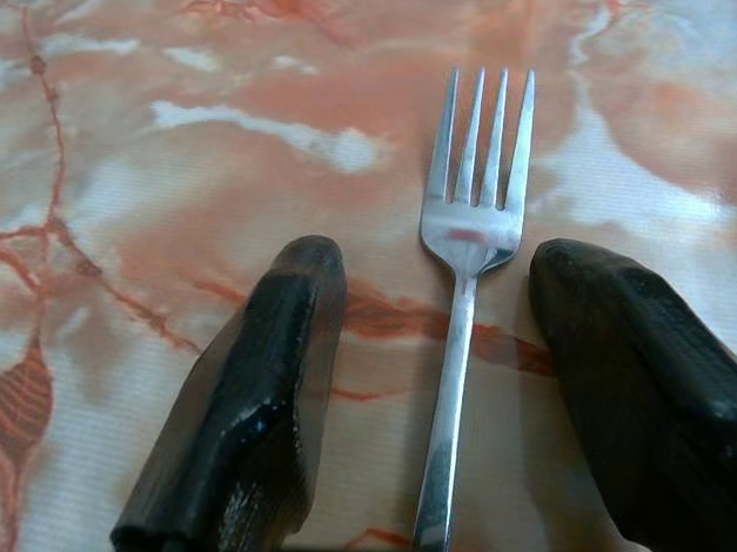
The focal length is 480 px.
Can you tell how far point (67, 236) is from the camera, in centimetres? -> approximately 12.1 centimetres
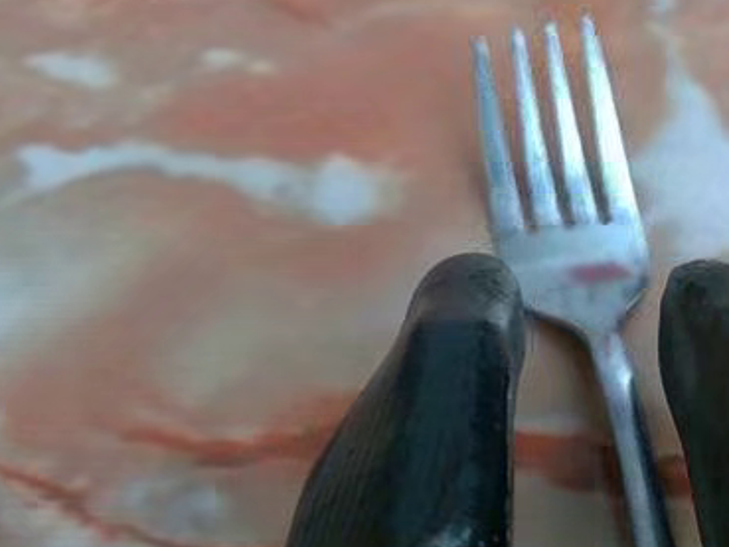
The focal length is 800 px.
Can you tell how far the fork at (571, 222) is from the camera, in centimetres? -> approximately 12.9 centimetres
